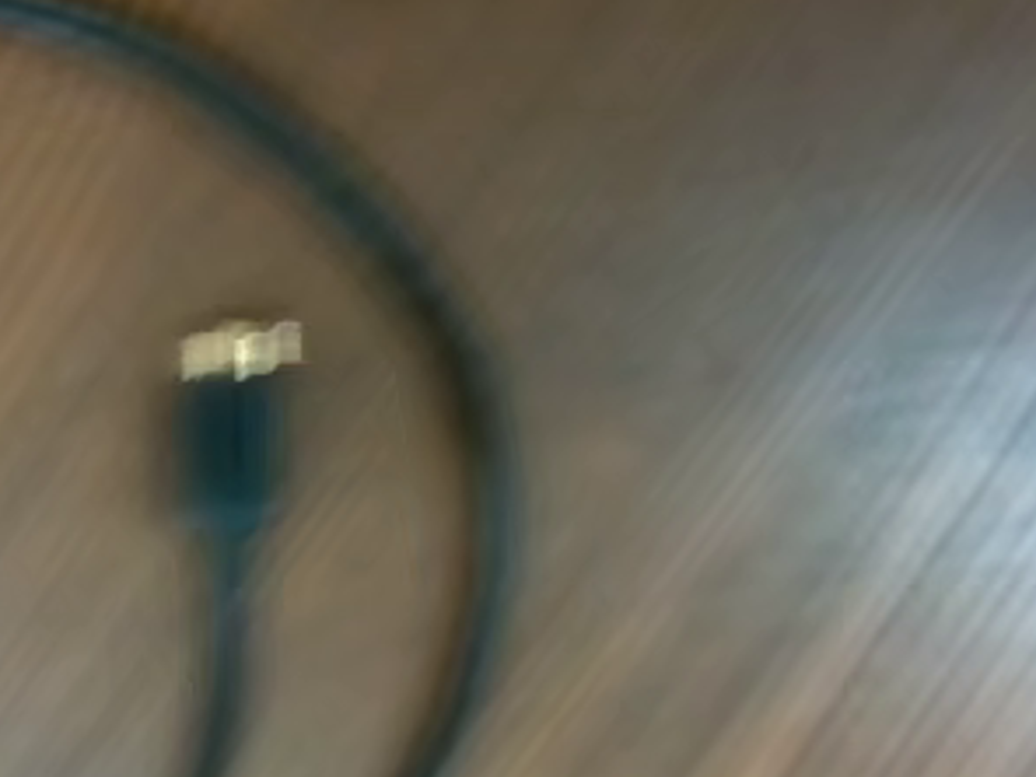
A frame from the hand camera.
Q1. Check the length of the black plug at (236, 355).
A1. 0.031 metres

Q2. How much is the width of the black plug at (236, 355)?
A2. 0.015 metres

